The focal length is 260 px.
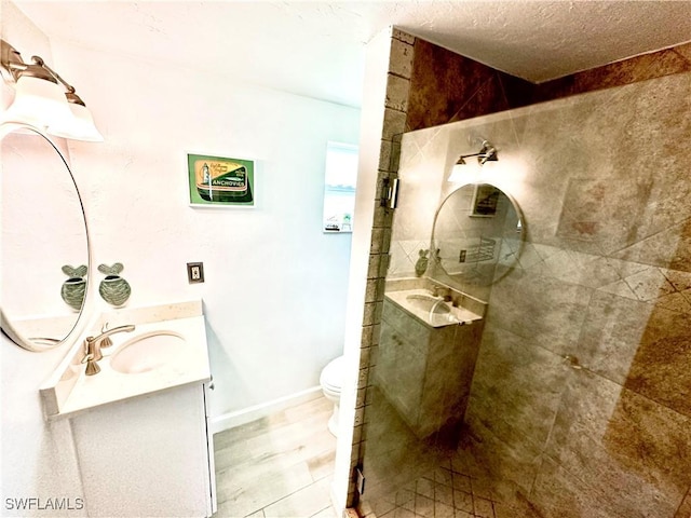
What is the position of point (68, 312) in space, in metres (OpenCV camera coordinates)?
(-1.12, 0.22, 1.03)

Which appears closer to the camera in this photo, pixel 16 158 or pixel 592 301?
pixel 16 158

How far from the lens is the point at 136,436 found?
3.40 feet

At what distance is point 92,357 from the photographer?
1.12 m

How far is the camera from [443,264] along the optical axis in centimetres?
139

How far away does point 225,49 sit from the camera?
1.05 meters

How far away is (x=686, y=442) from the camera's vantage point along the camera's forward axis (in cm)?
91

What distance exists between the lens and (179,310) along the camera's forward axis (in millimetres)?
1517

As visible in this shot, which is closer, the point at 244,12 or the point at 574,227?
the point at 244,12

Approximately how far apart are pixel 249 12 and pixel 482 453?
7.83 ft

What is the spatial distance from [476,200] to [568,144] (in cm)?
42

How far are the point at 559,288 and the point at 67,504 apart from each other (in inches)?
87.3

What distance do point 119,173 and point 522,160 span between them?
1.98 meters

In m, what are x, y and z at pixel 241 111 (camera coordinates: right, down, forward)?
(-0.58, -0.82, 1.43)

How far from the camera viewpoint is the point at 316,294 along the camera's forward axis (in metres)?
1.94

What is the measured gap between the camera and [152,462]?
1086mm

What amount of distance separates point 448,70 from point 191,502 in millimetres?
2221

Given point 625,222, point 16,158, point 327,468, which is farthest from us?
point 327,468

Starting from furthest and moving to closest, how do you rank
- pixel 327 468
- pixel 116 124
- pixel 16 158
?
pixel 327 468 → pixel 116 124 → pixel 16 158

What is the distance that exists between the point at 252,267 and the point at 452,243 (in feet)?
4.02

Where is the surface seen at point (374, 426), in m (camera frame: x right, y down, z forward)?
(0.15, 0.86, 1.31)

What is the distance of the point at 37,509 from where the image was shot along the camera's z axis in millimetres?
821
